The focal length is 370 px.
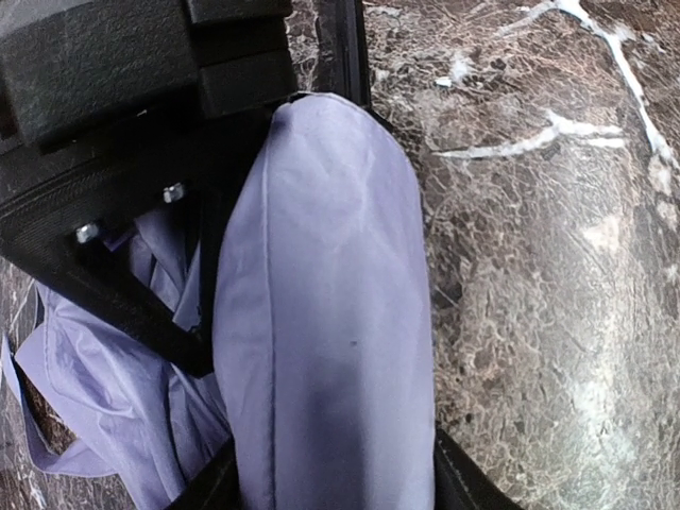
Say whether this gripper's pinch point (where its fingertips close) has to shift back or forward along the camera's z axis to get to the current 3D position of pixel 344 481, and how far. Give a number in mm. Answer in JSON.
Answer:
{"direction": "back", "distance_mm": 35}

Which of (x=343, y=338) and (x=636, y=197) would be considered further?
(x=636, y=197)

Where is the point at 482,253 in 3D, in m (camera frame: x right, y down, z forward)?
(0.048, -0.001, 0.108)

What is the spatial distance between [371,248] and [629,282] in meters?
0.092

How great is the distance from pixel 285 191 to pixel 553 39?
0.419ft

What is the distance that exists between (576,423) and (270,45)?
130 millimetres

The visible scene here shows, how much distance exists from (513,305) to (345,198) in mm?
69

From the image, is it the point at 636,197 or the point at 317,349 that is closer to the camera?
the point at 317,349

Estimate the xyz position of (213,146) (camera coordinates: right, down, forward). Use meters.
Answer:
(-0.026, -0.024, 0.074)

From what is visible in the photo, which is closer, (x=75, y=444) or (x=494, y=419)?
(x=494, y=419)

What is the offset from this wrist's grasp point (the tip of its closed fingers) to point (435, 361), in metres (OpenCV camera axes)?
(0.030, -0.021, 0.016)

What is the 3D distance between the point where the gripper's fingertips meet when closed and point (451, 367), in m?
0.042

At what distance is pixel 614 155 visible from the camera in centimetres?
9.6

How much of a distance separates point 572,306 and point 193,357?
0.390 ft

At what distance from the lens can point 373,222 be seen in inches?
2.61

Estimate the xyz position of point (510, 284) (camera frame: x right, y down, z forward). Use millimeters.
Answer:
(56, 9, 104)

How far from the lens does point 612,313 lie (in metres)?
0.091

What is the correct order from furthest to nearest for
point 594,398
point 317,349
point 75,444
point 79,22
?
point 75,444
point 594,398
point 317,349
point 79,22

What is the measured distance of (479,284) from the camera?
0.352 ft

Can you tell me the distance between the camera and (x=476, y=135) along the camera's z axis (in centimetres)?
11.4

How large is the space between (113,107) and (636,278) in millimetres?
142

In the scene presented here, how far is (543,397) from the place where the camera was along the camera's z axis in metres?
0.094

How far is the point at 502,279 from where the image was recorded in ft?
0.345

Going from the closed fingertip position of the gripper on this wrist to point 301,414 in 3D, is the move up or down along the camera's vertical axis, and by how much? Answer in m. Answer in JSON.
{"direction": "up", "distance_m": 0.026}

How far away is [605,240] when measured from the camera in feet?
0.310

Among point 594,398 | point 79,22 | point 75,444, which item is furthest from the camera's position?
point 75,444

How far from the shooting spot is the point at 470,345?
0.105 meters
